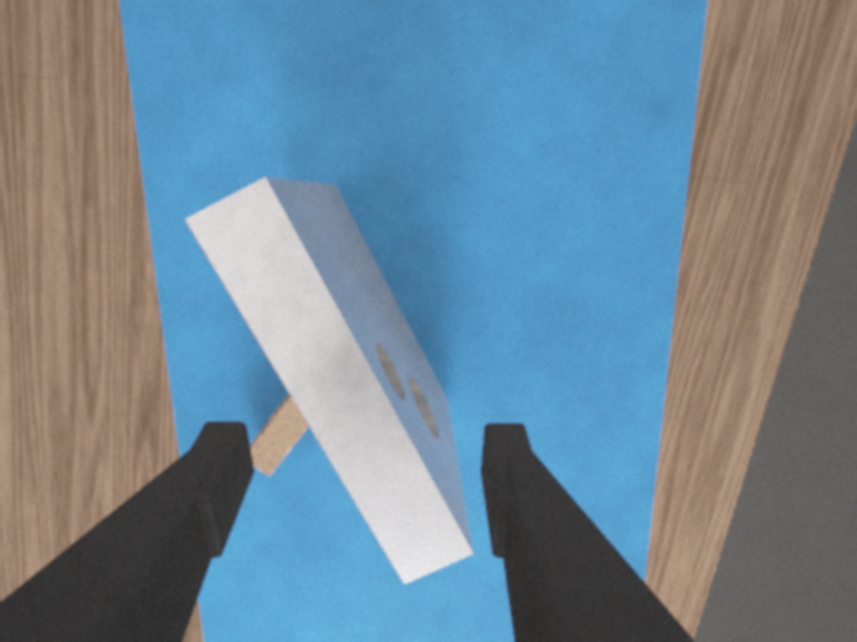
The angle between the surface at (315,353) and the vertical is 90°.
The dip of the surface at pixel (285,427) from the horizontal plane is 0°.
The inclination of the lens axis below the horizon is 76°.
